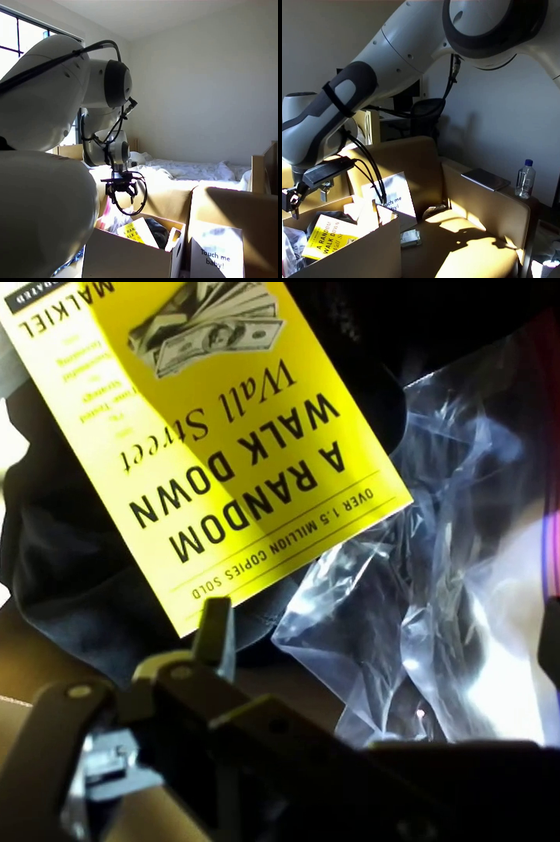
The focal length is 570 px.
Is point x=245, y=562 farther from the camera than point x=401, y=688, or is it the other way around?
Point x=401, y=688

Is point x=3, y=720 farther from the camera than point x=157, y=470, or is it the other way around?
Point x=3, y=720

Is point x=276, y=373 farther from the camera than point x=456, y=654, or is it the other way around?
Point x=456, y=654

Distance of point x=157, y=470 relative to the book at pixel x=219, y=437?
0.036 meters

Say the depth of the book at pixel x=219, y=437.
0.296 meters

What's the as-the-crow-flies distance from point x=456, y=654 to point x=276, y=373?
0.192 meters

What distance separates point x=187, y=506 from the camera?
0.296 meters

